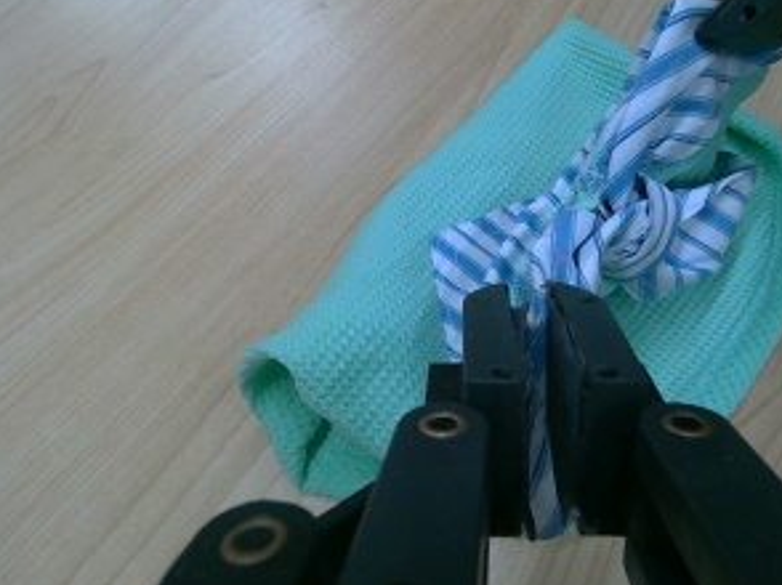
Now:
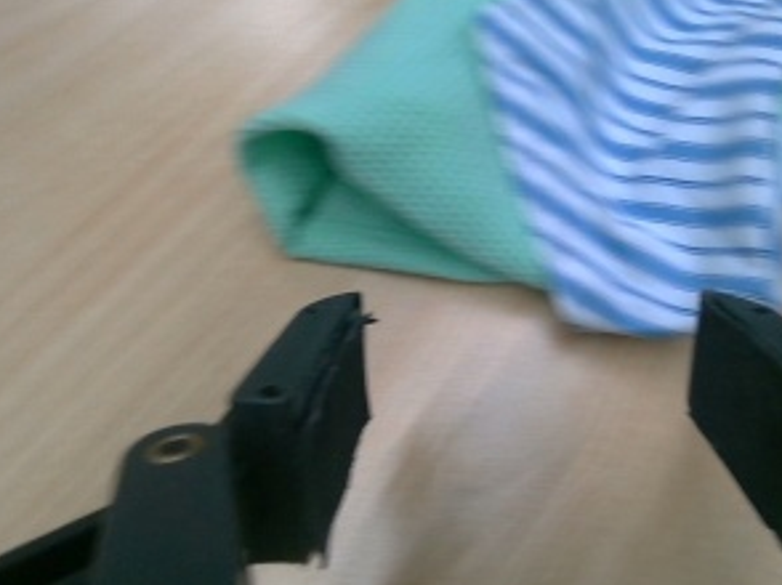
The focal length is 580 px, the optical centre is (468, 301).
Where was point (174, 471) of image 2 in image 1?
on the gripper
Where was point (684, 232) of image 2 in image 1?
hidden
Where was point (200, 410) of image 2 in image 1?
out of view
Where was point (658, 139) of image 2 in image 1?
hidden
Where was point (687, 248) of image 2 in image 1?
hidden
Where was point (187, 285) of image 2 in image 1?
hidden
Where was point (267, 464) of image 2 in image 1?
on the gripper
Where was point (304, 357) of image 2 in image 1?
on the gripper
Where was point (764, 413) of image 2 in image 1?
on the gripper
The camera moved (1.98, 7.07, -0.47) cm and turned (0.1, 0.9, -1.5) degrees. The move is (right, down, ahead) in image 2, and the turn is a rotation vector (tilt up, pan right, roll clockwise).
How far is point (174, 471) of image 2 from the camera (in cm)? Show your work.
Same point in image 1: it moves with the camera, so can't triangulate
Estimated depth ≈ 6.2 cm
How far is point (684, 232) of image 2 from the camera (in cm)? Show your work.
Same point in image 1: hidden, so can't triangulate
Estimated depth ≈ 15.8 cm
